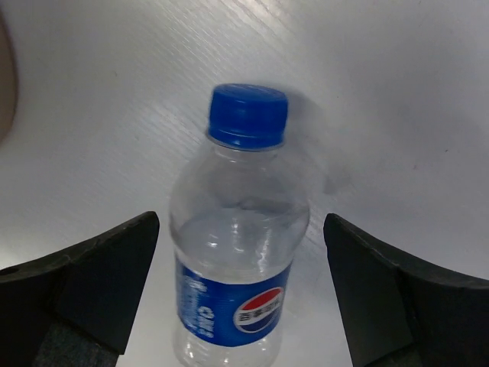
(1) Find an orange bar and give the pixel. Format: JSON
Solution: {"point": null}
